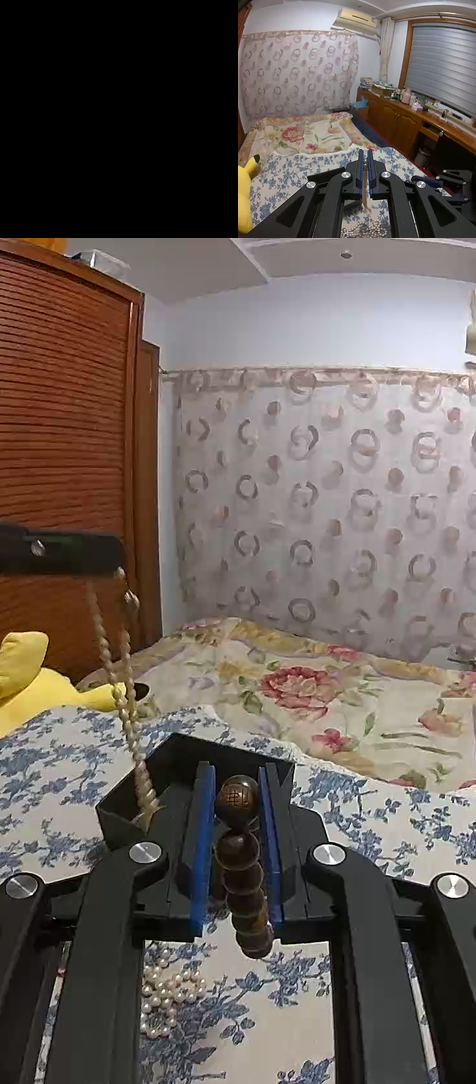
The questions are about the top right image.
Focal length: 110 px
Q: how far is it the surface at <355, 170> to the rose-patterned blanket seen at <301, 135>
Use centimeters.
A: approximately 107.6 centimeters
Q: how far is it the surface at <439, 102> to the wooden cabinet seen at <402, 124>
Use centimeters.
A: approximately 72.1 centimeters
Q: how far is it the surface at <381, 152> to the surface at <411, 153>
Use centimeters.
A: approximately 122.0 centimeters
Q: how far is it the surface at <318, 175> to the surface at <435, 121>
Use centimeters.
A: approximately 138.6 centimeters
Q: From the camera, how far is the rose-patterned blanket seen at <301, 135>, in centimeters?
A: approximately 100.8 centimeters
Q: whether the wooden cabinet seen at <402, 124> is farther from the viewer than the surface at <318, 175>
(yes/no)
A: yes
